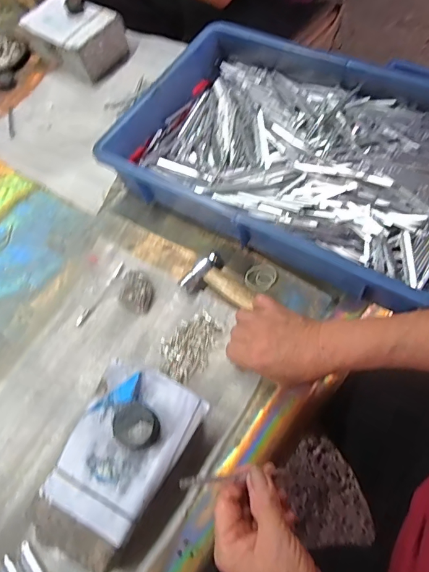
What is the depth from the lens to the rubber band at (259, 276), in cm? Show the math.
Edge pixels: (244, 278), (278, 278)
Physical size across the line of sight ≈ 4.1 cm
Apparent size = 278 - 244 = 34 px
Focal length ≈ 410 px
Depth = focal length * physical size / apparent size = 410 * 4.1 / 34 = 49.4 cm
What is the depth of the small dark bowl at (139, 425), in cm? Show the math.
Edge pixels: (136, 400), (136, 450)
Physical size across the line of sight ≈ 4.5 cm
Apparent size = 450 - 400 = 50 px
Depth = focal length * physical size / apparent size = 410 * 4.5 / 50 = 36.9 cm
